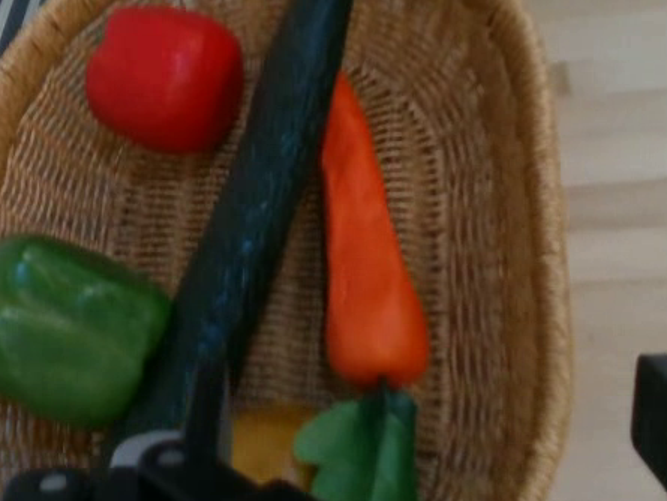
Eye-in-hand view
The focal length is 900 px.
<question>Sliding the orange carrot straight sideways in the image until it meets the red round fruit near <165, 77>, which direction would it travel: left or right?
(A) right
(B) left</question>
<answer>B</answer>
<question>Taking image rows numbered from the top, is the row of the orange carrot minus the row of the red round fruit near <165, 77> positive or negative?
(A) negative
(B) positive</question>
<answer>B</answer>
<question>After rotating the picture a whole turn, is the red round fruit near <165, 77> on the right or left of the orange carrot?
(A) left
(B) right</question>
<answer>A</answer>
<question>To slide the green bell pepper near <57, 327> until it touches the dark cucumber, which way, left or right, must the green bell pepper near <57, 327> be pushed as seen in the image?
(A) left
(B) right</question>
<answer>B</answer>
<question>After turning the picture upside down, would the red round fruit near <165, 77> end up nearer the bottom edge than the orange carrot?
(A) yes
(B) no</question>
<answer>A</answer>
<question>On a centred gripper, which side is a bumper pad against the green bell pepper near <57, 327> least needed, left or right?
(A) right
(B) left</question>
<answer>A</answer>
